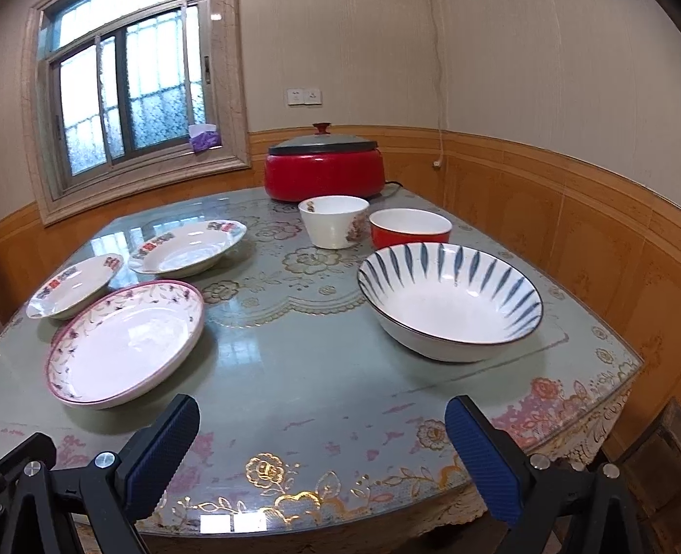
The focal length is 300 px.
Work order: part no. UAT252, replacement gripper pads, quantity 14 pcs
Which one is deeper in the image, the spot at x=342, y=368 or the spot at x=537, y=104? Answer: spot at x=537, y=104
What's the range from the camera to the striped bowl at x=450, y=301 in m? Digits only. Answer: 0.316
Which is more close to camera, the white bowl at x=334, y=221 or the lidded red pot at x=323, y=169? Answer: white bowl
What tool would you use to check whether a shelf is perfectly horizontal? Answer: A spirit level
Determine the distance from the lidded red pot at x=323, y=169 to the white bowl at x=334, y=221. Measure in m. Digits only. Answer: 0.283
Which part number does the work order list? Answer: UAT252
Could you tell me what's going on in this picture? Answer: Two gripper fingers reach toward a table with a floral cover, set with plates, bowls and a lidded pot in a room with a window.
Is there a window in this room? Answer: Yes, there is a window on the left.
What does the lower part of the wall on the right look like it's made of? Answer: It looks like wood paneling.
